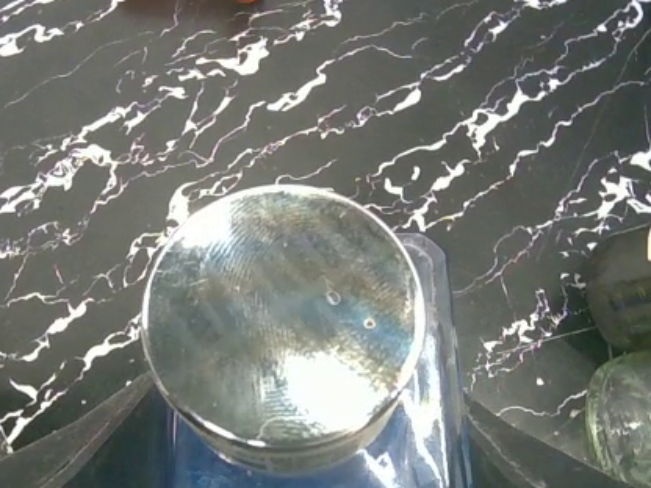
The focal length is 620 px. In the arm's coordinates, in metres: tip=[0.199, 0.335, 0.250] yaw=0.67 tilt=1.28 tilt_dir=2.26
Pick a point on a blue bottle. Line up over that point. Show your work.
Blue bottle: pixel (316, 441)
Spot straight below the gripper: (295, 389)
Offset right in the image ≈ 0.007 m
Offset up in the image ≈ -0.023 m
Image right, in the arm's axes = (cos(yaw), sin(yaw)) = (cos(0.67), sin(0.67)) = (0.784, 0.621)
Image up, in the arm's axes = (-sin(yaw), cos(yaw)) = (-0.621, 0.784)
Move = offset right × image right + offset up × image up = 0.007 × (0.784, 0.621) + (-0.023) × (-0.621, 0.784) = (0.020, -0.014) m
New position = tip + move = (0.199, 0.335) + (0.020, -0.014) = (0.219, 0.321) m
Length of the move = √(0.020² + (-0.014)²) = 0.024 m
Lined up to begin with (within 0.02 m)? 0.024 ≥ 0.02, so no
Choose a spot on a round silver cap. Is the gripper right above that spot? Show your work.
Round silver cap: pixel (285, 308)
Spot straight below the gripper: (295, 389)
Offset right in the image ≈ 0.002 m
Offset up in the image ≈ -0.002 m
Image right, in the arm's axes = (cos(yaw), sin(yaw)) = (cos(0.67), sin(0.67)) = (0.784, 0.621)
Image up, in the arm's axes = (-sin(yaw), cos(yaw)) = (-0.621, 0.784)
Move = offset right × image right + offset up × image up = 0.002 × (0.784, 0.621) + (-0.002) × (-0.621, 0.784) = (0.003, 0.000) m
New position = tip + move = (0.199, 0.335) + (0.003, 0.000) = (0.202, 0.335) m
Length of the move = √(0.003² + 0.000²) = 0.003 m
Lined up (within 0.02 m)? 0.003 < 0.02, so yes
